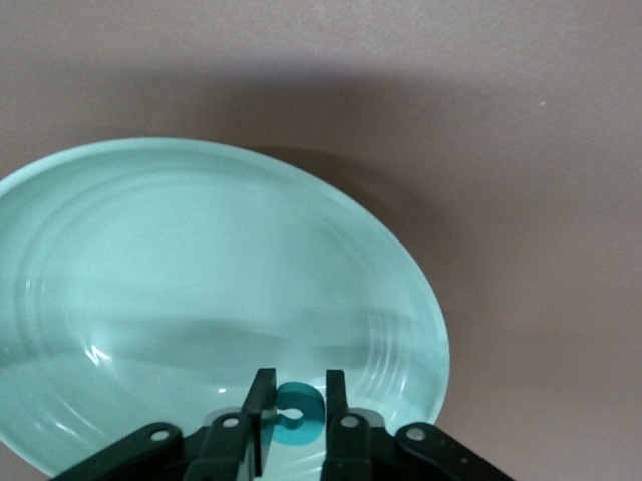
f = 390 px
- Give me the depth of point (537,415). Give it in mm. A rough figure will do.
- 204 mm
- Is the separation between point (15,360) and the camera under 400 mm?
- yes
- Depth to point (358,317), please. Give it in mm. A rough figure will do.
- 165 mm
- Work out whether point (421,140) or point (250,307) is the more distant one.
- point (250,307)
- What distance separates point (330,175) from the camera, in mm? A rough figure will do.
- 146 mm
- What is the true 3D distance from point (15,360) to point (358,317), in mm? A rough figure will do.
- 149 mm
